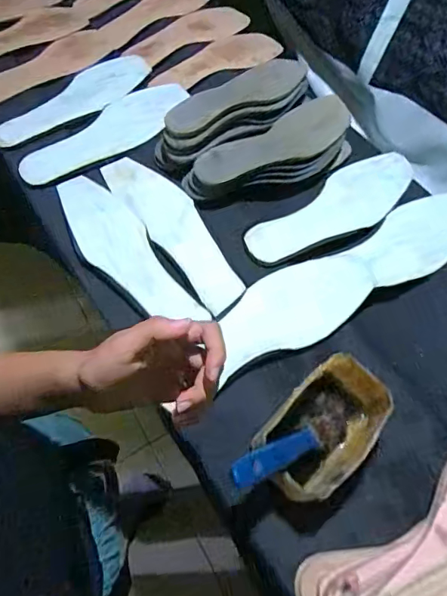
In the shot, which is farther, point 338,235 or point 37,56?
point 37,56

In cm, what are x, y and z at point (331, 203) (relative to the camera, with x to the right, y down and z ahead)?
(14.1, -12.8, 59.2)

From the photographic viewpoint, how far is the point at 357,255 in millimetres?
565

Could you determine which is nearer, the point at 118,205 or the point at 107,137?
the point at 118,205

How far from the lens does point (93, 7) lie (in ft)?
2.442

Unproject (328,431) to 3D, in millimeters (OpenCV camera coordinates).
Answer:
(98, 124, 462)

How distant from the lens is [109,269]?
0.524 metres

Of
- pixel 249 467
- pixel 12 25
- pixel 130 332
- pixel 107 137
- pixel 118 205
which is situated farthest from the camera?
pixel 12 25

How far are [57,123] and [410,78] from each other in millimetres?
595

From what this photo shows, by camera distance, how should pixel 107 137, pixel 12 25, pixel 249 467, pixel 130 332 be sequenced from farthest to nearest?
pixel 12 25 > pixel 107 137 > pixel 249 467 > pixel 130 332

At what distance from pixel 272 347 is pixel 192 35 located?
0.568 m

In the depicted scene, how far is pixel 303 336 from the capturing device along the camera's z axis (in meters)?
0.516

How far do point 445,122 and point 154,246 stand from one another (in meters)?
0.546

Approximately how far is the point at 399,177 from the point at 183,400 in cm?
47.8

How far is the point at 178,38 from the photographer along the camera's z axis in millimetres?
721

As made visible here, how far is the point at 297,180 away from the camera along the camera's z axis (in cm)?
60.9

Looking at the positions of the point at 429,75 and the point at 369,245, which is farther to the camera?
the point at 429,75

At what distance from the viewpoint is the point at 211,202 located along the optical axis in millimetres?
574

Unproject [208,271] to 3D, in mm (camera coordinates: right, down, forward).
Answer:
(-19, -34, 530)

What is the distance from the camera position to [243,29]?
74.3 centimetres

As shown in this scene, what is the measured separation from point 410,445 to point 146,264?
0.338 metres

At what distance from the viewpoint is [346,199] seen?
0.597m

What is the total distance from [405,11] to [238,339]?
609 mm
